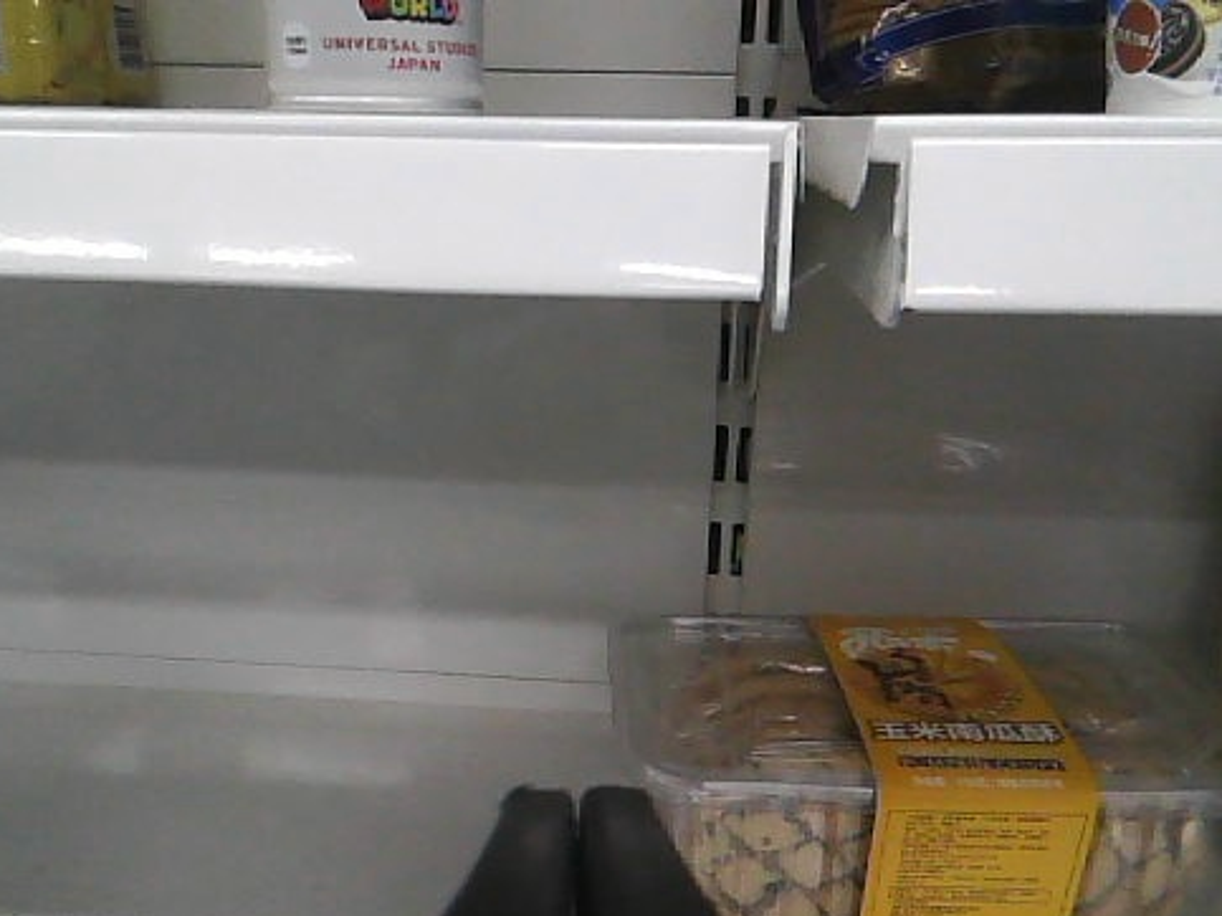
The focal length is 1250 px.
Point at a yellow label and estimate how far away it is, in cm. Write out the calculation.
Pixel: (987, 785)
Edge pixels: (879, 799), (1093, 776)
Apparent span = √((1093 - 879)² + (799 - 776)²) = 215 px
Actual span ≈ 7.2 cm
Distance from the camera = focal length × actual span / apparent span = 1250 × 7.2 / 215 = 41.9 cm
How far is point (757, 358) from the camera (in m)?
0.586
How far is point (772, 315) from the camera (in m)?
0.224
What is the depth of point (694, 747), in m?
0.450
